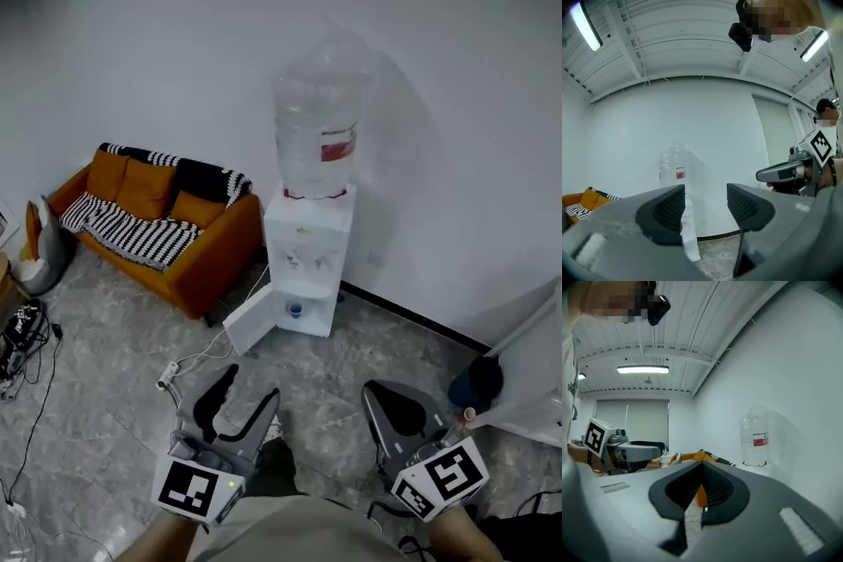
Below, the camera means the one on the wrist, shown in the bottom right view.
The distance separating the bottle near (756, 437) and the point at (654, 351) is roughly 2.14 m.
Relative to the camera, the point at (647, 395) sits at a depth of 2.86 m.
The vector from the point at (714, 388) to the point at (647, 395) has a length of 2.66 m.
The straight-line distance between the point at (701, 443) and the point at (724, 446) is 1.28 m.
The straight-line distance between the point at (675, 414) and the point at (706, 401) is 1.46 m.
The point at (675, 414) has a depth from the camera of 3.12 m.
